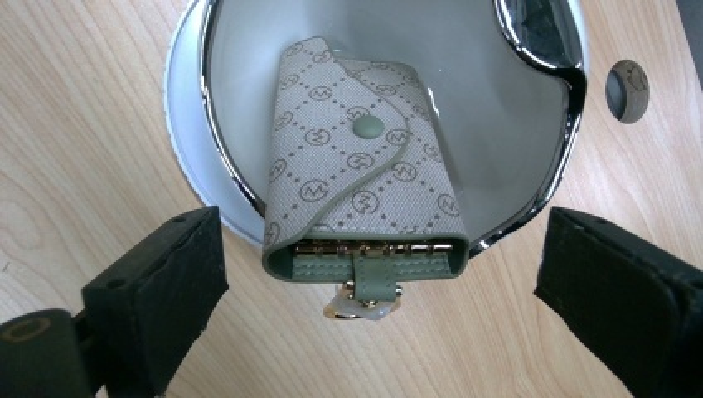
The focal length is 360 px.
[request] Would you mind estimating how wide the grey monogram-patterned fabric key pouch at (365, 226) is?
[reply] 5.9 cm
